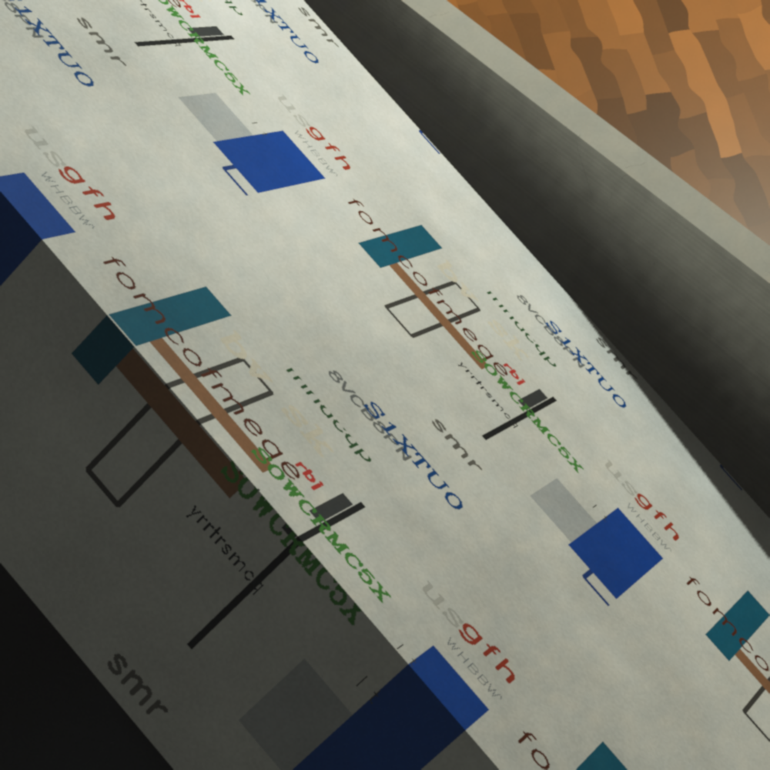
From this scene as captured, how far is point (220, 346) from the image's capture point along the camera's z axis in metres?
0.455

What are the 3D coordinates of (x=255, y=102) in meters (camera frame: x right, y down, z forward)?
(-0.031, -0.067, 0.556)

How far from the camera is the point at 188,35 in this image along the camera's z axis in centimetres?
55.5

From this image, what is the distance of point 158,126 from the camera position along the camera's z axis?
50.7cm

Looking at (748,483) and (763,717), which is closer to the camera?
(763,717)

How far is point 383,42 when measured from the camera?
66.8 centimetres

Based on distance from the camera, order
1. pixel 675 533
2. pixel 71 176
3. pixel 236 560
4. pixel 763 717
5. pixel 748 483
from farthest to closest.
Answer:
pixel 748 483 > pixel 675 533 > pixel 763 717 > pixel 71 176 > pixel 236 560

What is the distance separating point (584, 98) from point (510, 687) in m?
0.381

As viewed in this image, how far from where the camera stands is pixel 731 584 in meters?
0.556

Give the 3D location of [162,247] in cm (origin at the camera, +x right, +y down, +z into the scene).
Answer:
(-4.4, -2.7, 46.7)

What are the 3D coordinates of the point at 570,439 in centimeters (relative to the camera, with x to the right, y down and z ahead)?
(4.3, 1.3, 54.9)

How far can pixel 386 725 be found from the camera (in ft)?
1.392

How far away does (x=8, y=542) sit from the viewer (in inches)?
17.64

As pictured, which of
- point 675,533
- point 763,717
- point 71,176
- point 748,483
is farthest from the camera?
point 748,483

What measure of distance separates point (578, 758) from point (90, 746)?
0.192 meters

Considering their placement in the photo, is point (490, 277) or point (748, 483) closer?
point (490, 277)

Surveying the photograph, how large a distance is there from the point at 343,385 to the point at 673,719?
0.316 feet

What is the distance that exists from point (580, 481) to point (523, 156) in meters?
0.140

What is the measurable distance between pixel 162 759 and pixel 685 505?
5.72 inches

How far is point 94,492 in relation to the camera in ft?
1.441

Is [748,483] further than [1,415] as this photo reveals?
Yes

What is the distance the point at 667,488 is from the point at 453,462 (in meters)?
0.094

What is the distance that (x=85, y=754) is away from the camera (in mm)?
595
